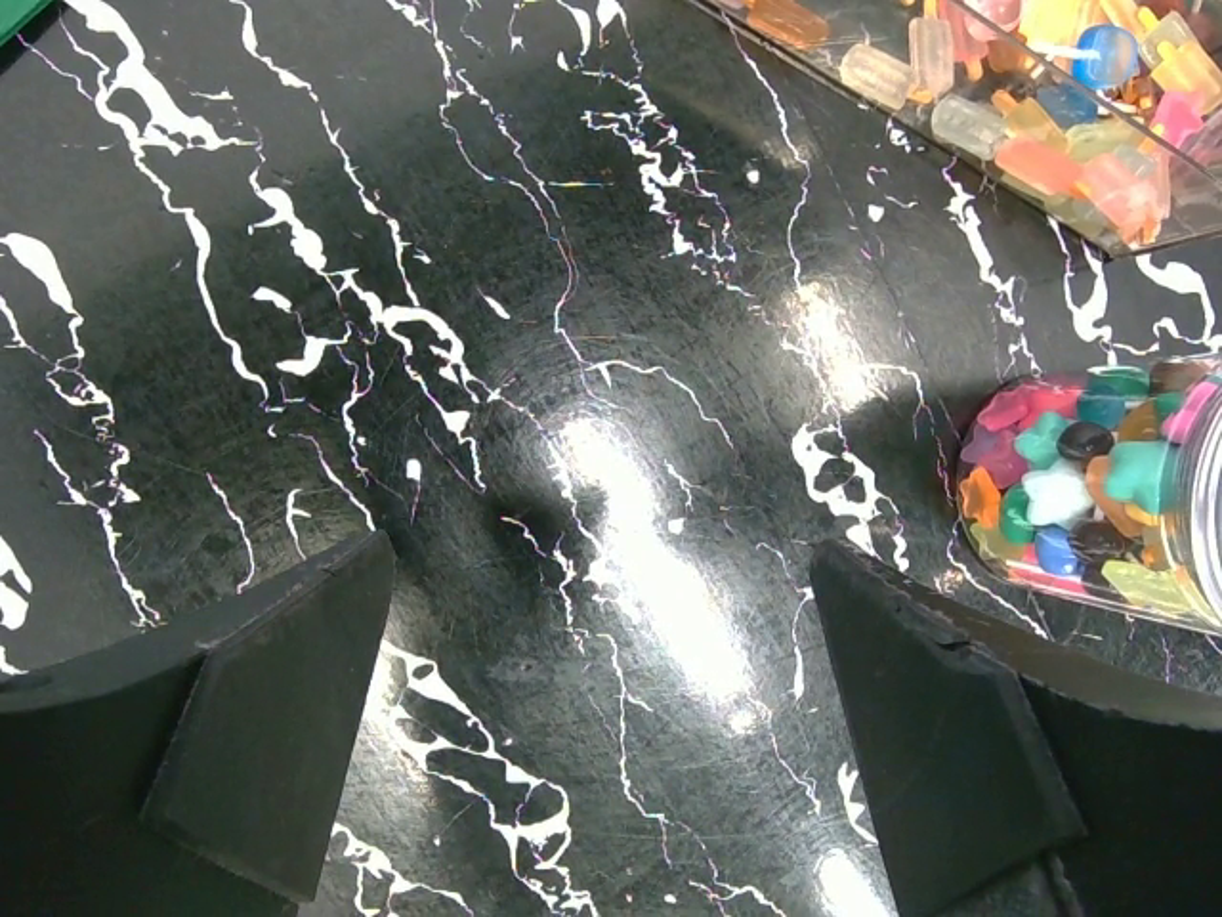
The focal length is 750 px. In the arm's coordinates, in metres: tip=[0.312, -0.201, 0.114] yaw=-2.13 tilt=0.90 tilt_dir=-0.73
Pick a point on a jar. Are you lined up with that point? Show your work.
Jar: pixel (1104, 491)
Going straight down, the gripper lands at: (540, 528)
Offset right in the image ≈ 0.159 m
Offset up in the image ≈ 0.015 m
Image right, in the arm's axes = (cos(yaw), sin(yaw)) = (cos(-2.13), sin(-2.13)) = (-0.531, -0.848)
Image up, in the arm's axes = (-sin(yaw), cos(yaw)) = (0.848, -0.531)
Move = offset right × image right + offset up × image up = 0.159 × (-0.531, -0.848) + 0.015 × (0.848, -0.531) = (-0.072, -0.143) m
New position = tip + move = (0.312, -0.201) + (-0.072, -0.143) = (0.240, -0.344) m
Length of the move = √((-0.072)² + (-0.143)²) = 0.160 m
Lined up (within 0.02 m)? 0.160 ≥ 0.02, so no
